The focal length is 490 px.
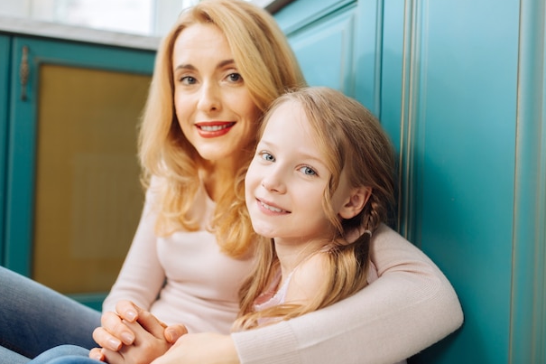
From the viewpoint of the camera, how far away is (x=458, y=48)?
748 mm

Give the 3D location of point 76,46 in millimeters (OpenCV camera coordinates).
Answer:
(-665, -457, 1665)

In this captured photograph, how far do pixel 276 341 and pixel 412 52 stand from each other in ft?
1.75

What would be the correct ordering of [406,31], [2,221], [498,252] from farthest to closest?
1. [2,221]
2. [406,31]
3. [498,252]

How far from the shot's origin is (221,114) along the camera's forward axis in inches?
37.8

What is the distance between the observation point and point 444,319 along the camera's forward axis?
2.25ft

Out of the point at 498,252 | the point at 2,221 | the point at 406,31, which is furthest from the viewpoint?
the point at 2,221

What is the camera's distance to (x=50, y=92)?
165cm

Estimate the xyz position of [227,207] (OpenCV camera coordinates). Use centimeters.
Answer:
(-9, 5, 102)

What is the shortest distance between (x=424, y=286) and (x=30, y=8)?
2.31m

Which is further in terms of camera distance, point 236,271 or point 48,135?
point 48,135

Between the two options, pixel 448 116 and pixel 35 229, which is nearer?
pixel 448 116

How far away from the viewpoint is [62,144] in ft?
5.47

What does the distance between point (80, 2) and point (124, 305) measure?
2.04 metres

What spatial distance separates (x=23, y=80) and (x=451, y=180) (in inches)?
55.5

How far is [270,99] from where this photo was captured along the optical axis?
0.95 meters

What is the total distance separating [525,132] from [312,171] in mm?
294

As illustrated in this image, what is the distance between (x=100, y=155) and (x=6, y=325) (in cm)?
96

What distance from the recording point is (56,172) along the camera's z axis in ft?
5.46

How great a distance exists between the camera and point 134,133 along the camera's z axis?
5.88 ft

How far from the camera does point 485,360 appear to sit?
712mm

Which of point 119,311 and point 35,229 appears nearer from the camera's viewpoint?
point 119,311

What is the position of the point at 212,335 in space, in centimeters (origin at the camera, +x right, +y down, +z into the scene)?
(-8, 21, 68)
